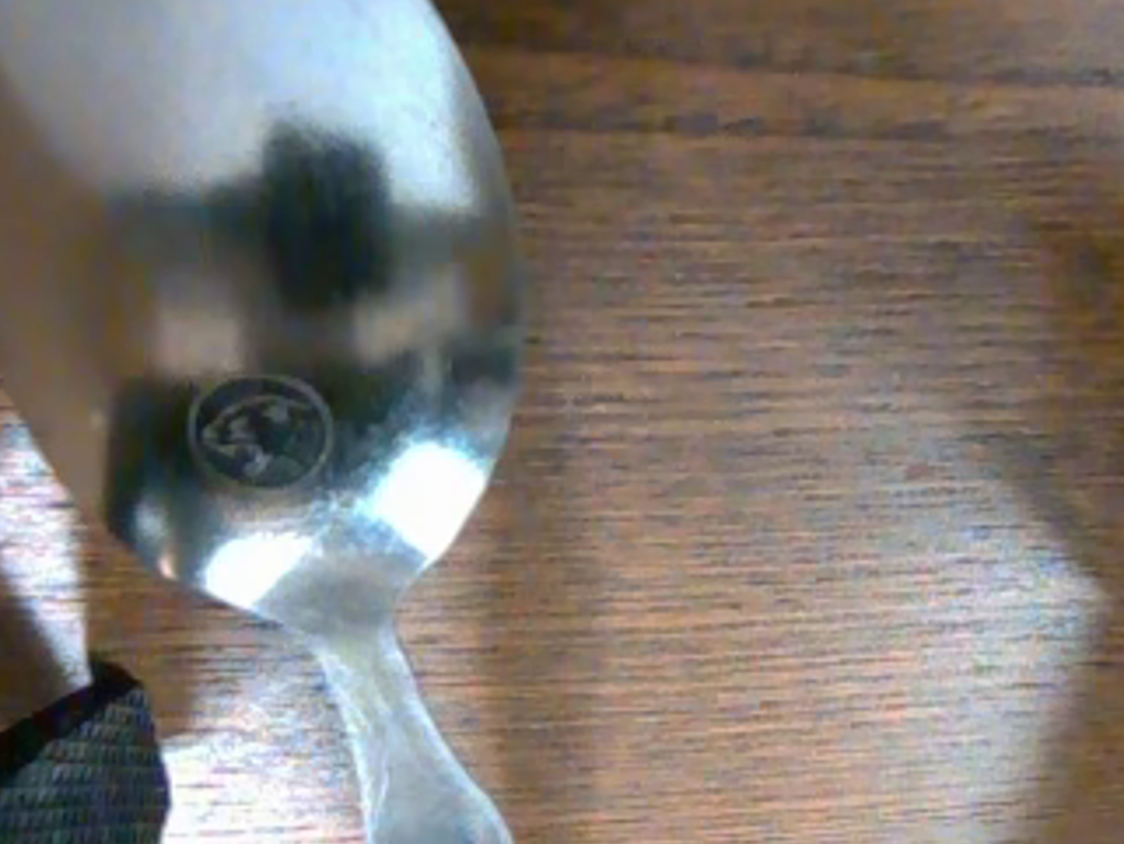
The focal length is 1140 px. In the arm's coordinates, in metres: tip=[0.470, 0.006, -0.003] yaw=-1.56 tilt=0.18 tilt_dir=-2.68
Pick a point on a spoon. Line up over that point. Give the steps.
Spoon: pixel (232, 190)
Where the gripper would land: (691, 675)
Error right in the picture ≈ -0.023 m
Error up in the picture ≈ 0.055 m
Picture right, in the arm's axes = (cos(yaw), sin(yaw)) = (cos(-1.56), sin(-1.56)) = (0.011, -1.000)
Picture up, in the arm's axes = (-sin(yaw), cos(yaw)) = (1.000, 0.011)
Move = error right * picture right + error up * picture up = -0.023 * (0.011, -1.000) + 0.055 * (1.000, 0.011) = (0.055, 0.024) m
New position = tip + move = (0.470, 0.006) + (0.055, 0.024) = (0.525, 0.030) m
Distance to move = sqrt(0.055^2 + 0.024^2) = 0.060 m
Already lined up (within 0.02 m)? 0.060 >= 0.02, so no
